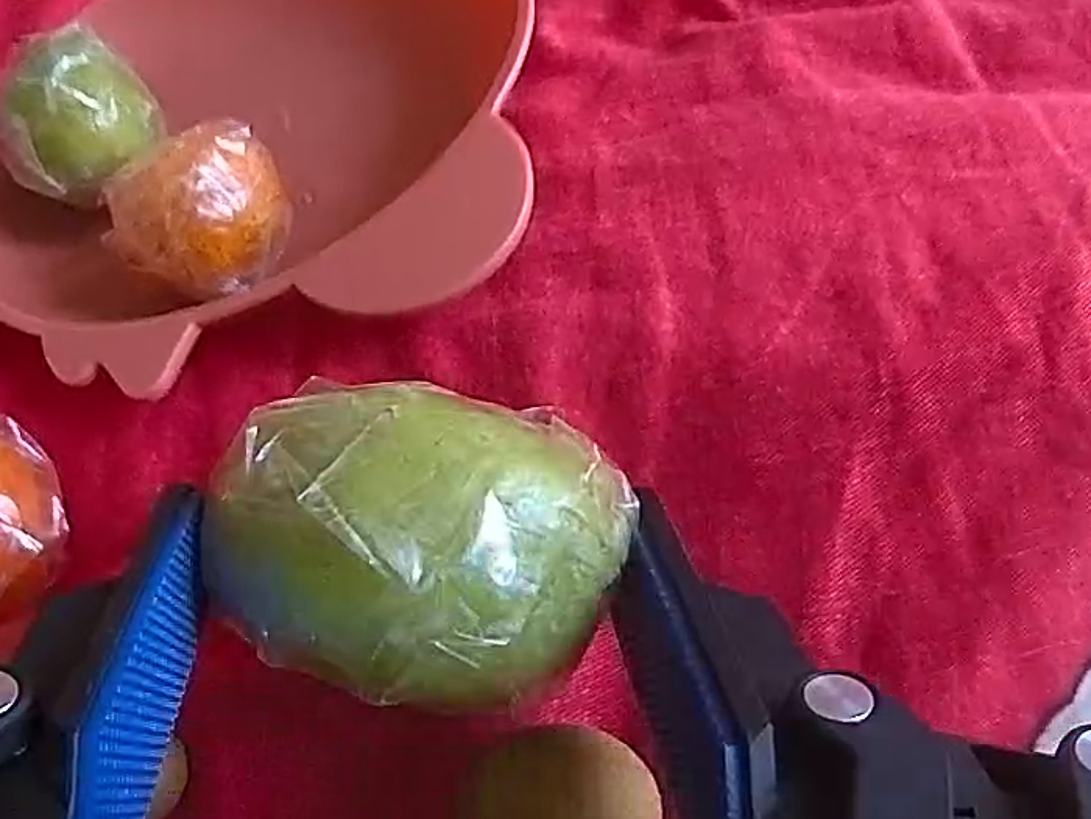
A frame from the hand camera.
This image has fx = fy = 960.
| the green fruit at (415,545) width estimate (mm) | 45 |
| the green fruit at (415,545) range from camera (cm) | 9 |
